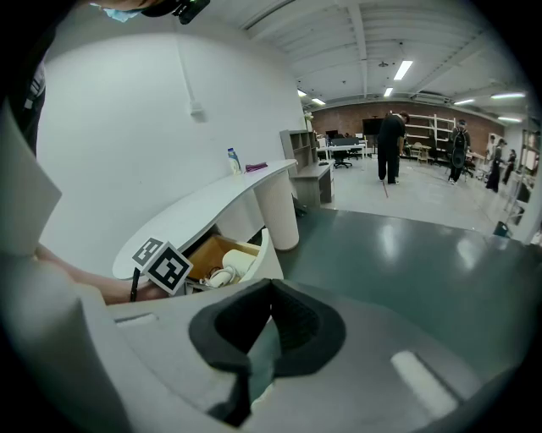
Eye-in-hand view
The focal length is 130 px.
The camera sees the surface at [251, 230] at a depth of 1354 mm.
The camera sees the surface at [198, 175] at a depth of 845 mm.
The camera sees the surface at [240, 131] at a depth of 1059 mm.
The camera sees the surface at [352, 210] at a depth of 1856 mm.
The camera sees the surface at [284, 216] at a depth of 999 mm.
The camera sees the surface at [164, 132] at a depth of 595 mm.
